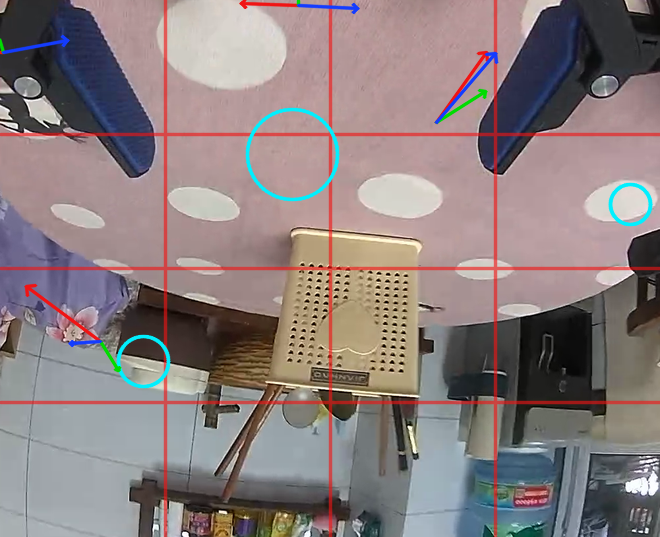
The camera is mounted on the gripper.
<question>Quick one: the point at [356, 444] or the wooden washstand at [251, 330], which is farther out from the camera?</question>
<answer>point at [356, 444]</answer>
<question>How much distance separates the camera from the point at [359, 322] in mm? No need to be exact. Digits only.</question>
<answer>372</answer>
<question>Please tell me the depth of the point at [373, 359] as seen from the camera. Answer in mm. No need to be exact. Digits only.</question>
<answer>361</answer>
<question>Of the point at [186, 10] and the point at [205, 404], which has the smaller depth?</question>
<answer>point at [186, 10]</answer>
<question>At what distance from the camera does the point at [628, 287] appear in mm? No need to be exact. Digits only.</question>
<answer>975</answer>
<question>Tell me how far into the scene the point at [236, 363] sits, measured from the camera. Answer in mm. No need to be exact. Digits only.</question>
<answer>990</answer>
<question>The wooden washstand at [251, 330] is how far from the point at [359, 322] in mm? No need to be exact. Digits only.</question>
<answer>668</answer>
